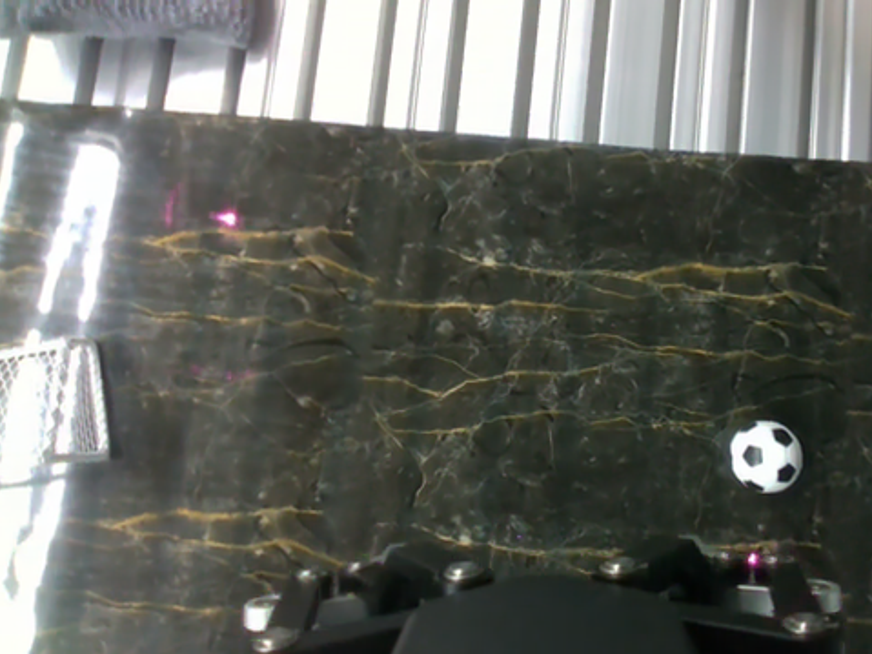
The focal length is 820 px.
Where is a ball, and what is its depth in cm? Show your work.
Position in the image: (763, 443)
Endpoints: (730, 457), (801, 457)
Span in the image = 801 - 730 = 71 px
Real span ≈ 3.4 cm
Distance from the camera = focal length · real span / span in the image = 820 · 3.4 / 71 = 39.3 cm
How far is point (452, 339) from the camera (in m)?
0.44
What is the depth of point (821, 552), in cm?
42.8
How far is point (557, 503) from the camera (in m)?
0.43
